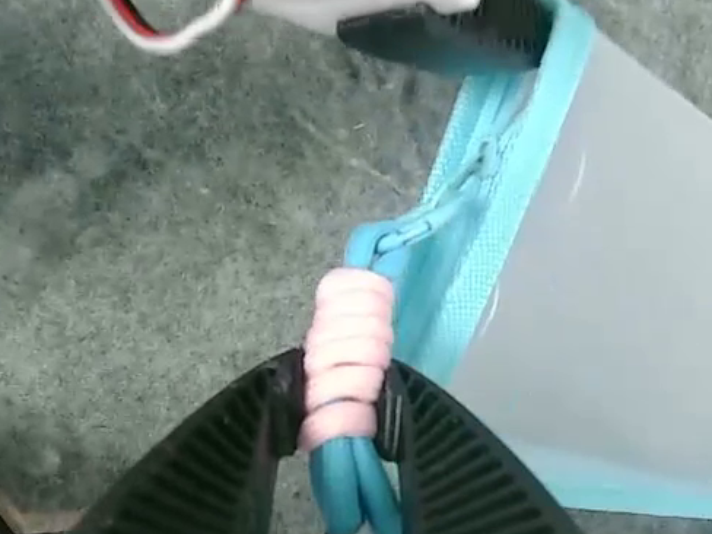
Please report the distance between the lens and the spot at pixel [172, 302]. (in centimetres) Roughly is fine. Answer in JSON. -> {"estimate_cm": 24}
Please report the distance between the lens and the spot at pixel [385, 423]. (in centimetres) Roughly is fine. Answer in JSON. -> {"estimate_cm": 12}
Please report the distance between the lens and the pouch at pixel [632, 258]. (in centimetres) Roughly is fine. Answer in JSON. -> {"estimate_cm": 25}
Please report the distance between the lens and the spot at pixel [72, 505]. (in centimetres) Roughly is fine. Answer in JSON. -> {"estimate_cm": 25}
